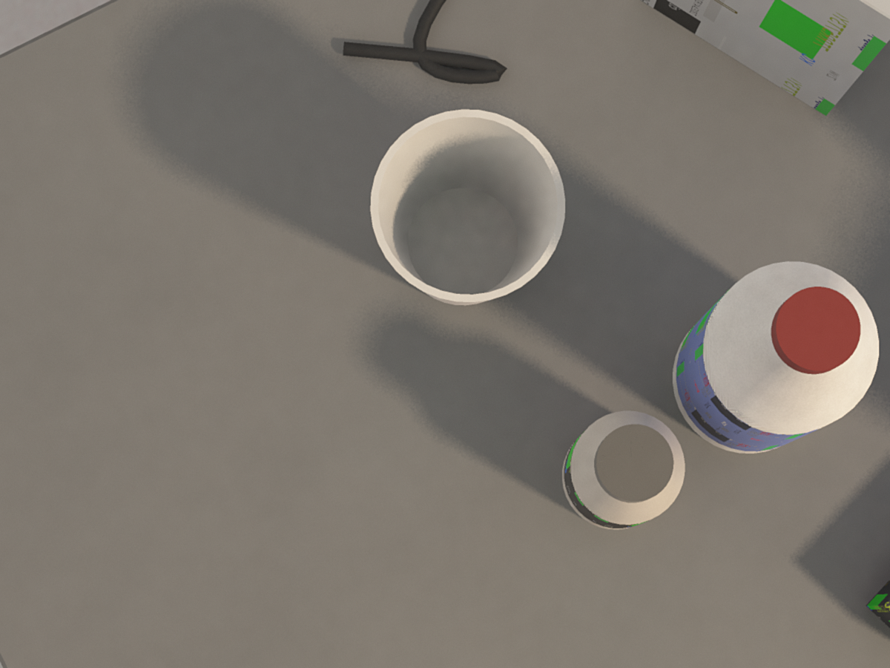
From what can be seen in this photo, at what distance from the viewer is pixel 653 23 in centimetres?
110.9

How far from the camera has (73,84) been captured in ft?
3.617

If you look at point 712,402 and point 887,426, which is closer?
point 712,402

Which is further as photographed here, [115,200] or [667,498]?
[115,200]

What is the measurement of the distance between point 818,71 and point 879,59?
0.226 ft

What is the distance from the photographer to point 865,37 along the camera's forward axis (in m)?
0.973

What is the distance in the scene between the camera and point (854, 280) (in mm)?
1098

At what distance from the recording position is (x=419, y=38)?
1.101 meters

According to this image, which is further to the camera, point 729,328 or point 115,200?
point 115,200

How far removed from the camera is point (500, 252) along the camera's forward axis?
109.3cm

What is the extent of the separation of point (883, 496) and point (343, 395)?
0.234m

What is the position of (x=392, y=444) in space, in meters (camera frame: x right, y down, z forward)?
(-0.022, 0.047, 1.087)

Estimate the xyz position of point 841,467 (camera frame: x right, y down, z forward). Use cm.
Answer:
(16.9, 5.7, 108.9)

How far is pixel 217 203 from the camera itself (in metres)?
1.098

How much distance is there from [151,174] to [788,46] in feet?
0.905

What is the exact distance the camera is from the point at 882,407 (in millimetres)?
1092

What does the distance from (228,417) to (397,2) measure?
7.63 inches

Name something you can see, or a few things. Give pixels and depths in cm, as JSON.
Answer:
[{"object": "cup", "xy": [467, 206], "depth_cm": 109.5}]
